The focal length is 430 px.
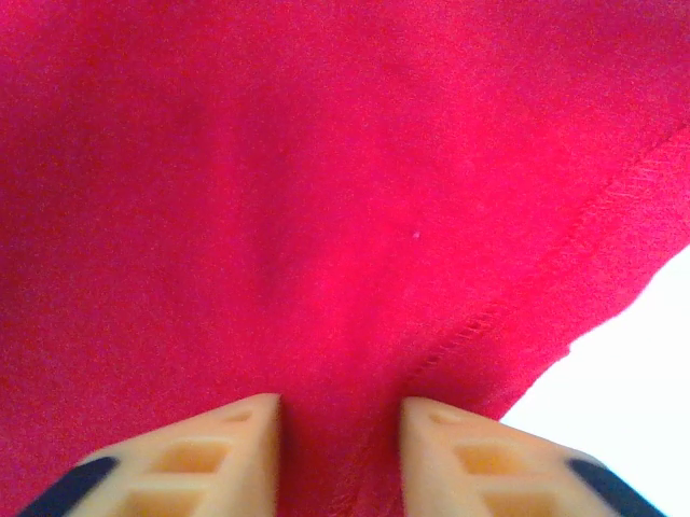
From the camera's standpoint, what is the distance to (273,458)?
8.2 centimetres

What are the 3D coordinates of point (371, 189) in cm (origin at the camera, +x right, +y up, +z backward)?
(0.7, 1.6, -9.3)

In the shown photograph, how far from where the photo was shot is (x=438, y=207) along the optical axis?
3.56 inches

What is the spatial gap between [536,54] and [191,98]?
8.0 cm

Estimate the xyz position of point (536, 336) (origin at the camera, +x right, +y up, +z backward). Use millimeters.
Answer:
(40, -15, -84)

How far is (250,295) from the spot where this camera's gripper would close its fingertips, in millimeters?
34

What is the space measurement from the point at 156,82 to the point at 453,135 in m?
0.07

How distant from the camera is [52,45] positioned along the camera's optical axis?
10.6 centimetres

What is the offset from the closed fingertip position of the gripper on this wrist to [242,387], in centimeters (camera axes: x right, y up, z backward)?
(-2.3, 0.6, -0.3)

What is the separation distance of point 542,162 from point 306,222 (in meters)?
0.05

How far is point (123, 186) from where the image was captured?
105 millimetres

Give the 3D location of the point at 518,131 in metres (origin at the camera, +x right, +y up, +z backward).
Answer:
(0.038, 0.027, -0.089)

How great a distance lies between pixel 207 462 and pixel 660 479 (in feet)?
0.30

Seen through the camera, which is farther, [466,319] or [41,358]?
[41,358]

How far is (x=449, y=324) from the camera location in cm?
8.5

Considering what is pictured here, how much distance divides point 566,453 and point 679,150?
0.07m

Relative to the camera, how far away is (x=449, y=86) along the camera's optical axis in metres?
0.09

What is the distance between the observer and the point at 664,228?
3.31 inches

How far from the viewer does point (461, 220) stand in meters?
0.09

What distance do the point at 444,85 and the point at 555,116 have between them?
0.080 feet

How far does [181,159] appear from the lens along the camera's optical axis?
102 mm

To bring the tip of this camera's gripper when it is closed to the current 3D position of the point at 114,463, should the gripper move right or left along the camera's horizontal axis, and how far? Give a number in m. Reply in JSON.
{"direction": "left", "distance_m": 0.035}

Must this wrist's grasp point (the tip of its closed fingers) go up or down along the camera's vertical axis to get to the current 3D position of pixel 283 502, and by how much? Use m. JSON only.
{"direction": "down", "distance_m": 0.018}
